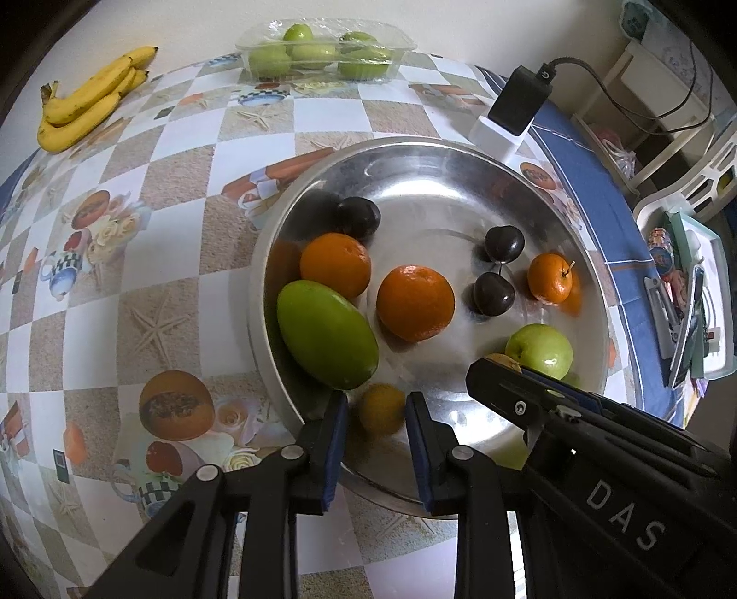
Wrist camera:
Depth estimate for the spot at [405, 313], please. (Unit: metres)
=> Around 0.133 m.
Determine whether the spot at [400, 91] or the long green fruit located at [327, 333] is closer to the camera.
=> The long green fruit located at [327, 333].
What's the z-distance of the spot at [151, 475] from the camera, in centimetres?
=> Around 10.8 cm.
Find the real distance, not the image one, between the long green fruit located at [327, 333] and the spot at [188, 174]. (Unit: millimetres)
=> Around 178 mm.
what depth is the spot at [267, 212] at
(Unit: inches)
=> Around 6.5 in.
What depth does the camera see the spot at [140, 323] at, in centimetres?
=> Around 13.1 cm.
